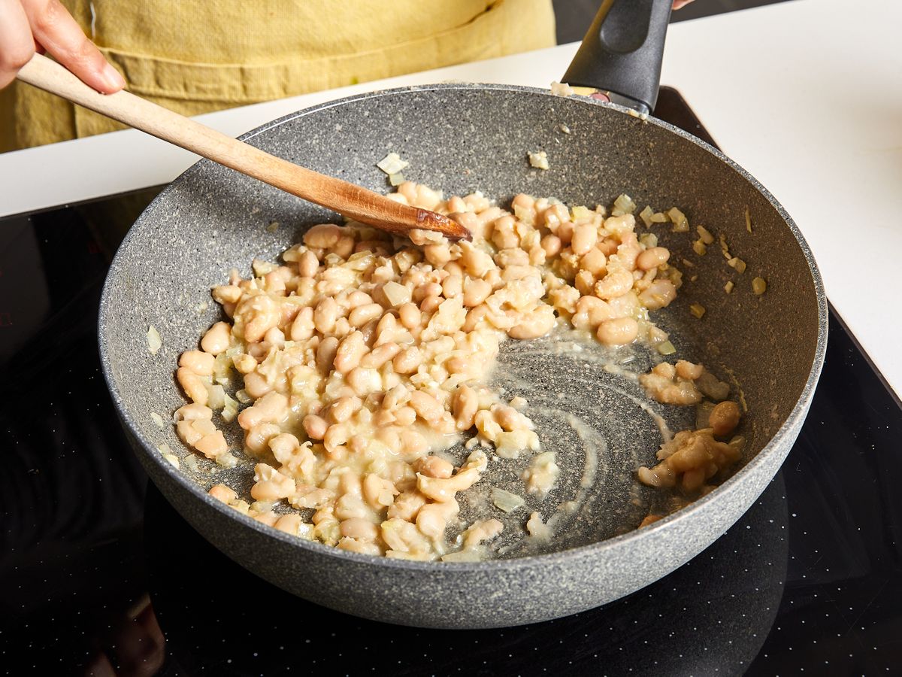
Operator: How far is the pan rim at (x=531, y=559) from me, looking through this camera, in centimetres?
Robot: Close to 46 cm.
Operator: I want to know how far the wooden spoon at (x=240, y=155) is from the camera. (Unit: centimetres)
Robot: It's about 60 cm away.
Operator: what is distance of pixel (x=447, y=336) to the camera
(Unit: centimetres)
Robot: About 62 cm from the camera.
